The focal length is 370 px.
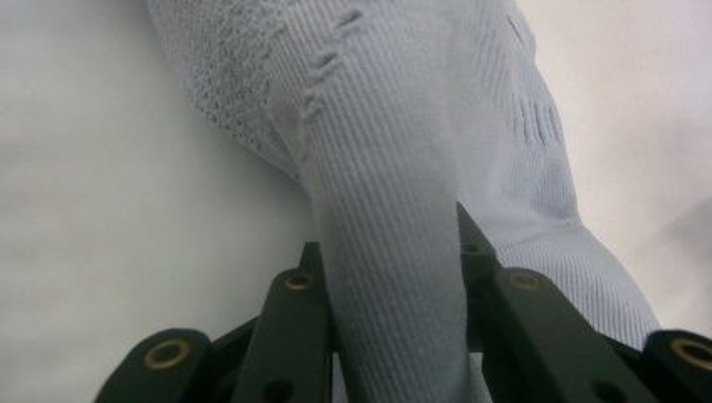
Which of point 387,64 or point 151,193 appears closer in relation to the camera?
point 387,64

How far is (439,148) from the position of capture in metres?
0.07

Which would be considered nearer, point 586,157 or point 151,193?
point 151,193

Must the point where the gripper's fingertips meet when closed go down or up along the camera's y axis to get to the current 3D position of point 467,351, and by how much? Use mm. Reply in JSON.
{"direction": "down", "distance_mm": 22}

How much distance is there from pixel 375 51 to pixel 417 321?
49 millimetres

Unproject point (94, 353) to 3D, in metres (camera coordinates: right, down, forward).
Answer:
(-0.082, 0.048, 0.113)

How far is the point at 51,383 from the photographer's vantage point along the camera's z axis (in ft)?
0.35

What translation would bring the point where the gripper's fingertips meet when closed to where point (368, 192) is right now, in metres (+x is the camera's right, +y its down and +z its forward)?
(-0.007, -0.009, -0.049)

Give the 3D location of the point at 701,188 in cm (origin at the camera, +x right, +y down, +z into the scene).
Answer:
(26.3, -1.0, 27.6)

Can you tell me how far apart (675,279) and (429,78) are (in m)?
0.28

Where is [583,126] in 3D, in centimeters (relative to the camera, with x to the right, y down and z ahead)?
(14.7, -4.8, 23.4)

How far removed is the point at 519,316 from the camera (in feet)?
0.20

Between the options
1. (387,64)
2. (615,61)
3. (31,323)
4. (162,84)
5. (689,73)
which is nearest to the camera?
(387,64)

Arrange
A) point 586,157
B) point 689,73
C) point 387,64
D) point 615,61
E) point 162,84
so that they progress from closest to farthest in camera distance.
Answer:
1. point 387,64
2. point 162,84
3. point 586,157
4. point 615,61
5. point 689,73

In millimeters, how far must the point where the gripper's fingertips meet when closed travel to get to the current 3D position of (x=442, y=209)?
47

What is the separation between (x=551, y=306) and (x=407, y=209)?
31 millimetres

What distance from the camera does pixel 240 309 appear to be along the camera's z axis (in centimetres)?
13.3

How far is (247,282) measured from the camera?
0.444 feet

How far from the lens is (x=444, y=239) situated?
0.07m

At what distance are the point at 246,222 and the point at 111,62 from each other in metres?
0.07

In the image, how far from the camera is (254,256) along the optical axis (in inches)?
5.44

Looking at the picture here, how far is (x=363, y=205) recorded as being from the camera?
0.07 meters

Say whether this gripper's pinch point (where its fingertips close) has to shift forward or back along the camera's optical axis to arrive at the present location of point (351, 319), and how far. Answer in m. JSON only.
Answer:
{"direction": "back", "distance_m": 0.045}

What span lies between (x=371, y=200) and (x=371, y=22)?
32 millimetres

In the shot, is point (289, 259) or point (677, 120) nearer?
point (289, 259)

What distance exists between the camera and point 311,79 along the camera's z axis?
0.07m

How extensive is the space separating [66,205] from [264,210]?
0.06 meters
